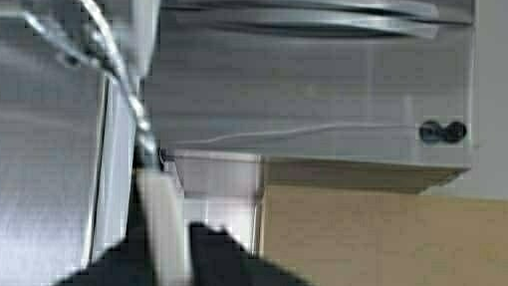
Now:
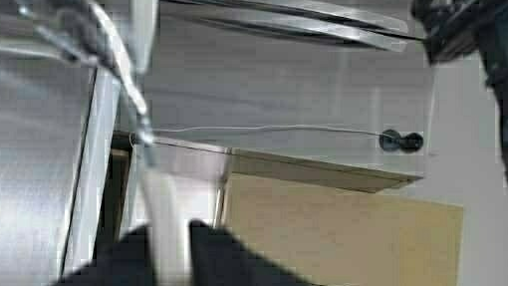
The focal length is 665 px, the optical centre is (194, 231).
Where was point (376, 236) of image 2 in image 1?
[424, 240]
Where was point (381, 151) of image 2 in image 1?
[421, 144]
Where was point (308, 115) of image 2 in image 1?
[341, 114]
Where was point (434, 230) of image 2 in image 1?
[487, 229]
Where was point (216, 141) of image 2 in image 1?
[248, 148]
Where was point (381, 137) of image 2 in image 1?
[420, 129]
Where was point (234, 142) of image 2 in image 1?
[266, 148]
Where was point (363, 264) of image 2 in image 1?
[413, 270]
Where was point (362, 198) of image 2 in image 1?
[406, 201]
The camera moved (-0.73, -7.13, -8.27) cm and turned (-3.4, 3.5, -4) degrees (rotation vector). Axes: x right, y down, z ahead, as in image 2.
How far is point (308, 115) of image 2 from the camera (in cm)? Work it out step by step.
Same point in image 1: (341, 114)
Lens distortion: small
With the camera's turn undone = (341, 114) rotated by (3.4, -3.5, 4) degrees = (310, 84)
Shift in y = 84 - 115 = -31 px
Pixels from centre = 84 - 231 = -147 px
Depth = (focal length · move down - pixels from centre · move ahead) / shift = (665 · (-7.13) - (-147) · (-8.27)) / (-31) = (-4741.45 - 1215.69) / (-31) = -5957.14 / (-31) = 192.2 cm
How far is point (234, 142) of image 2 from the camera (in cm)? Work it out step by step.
Same point in image 1: (266, 148)
Lens distortion: small
With the camera's turn undone = (266, 148) rotated by (3.4, -3.5, 4) degrees = (233, 112)
Shift in y = 112 - 142 = -30 px
Pixels from centre = 112 - 231 = -119 px
Depth = (focal length · move down - pixels from centre · move ahead) / shift = (665 · (-7.13) - (-119) · (-8.27)) / (-30) = (-4741.45 - 984.13) / (-30) = -5725.58 / (-30) = 190.9 cm
